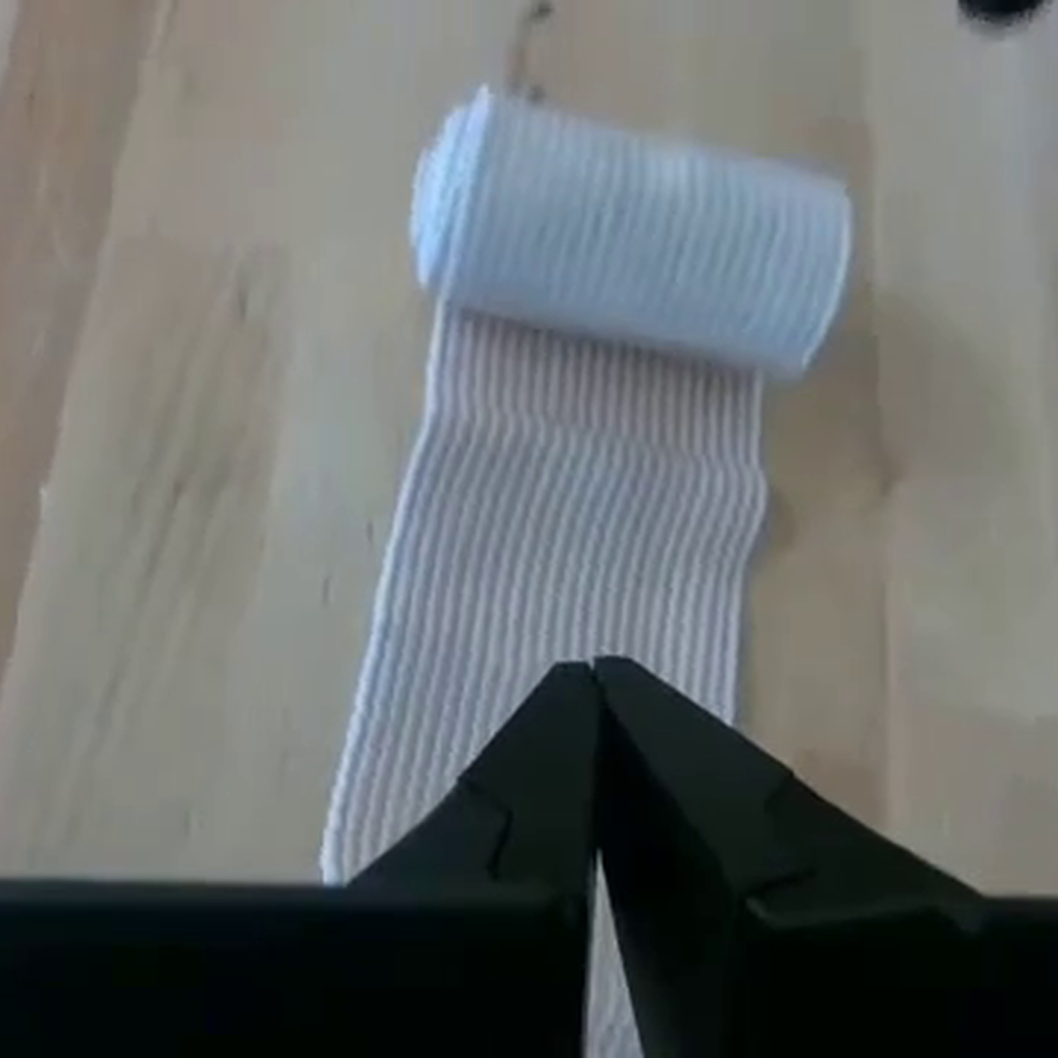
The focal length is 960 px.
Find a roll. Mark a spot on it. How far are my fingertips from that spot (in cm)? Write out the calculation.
Where the fingertips would meet: pixel (584, 704), depth: about 11.0 cm
Roll: pixel (659, 245), depth: about 18.4 cm
Forward = object depth - fingertip depth = 18.4 - 11.0 = 7.4 cm
Right of the fingertips: about 2.2 cm
Down from the fingertips: about -7.6 cm
Distance = sqrt(forward^2 + right^2 + down^2) = sqrt(7.4^2 + 2.2^2 + (-7.6)^2) = 10.8 cm
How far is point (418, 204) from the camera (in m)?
0.197
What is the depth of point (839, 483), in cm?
21.8
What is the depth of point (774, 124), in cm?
24.3
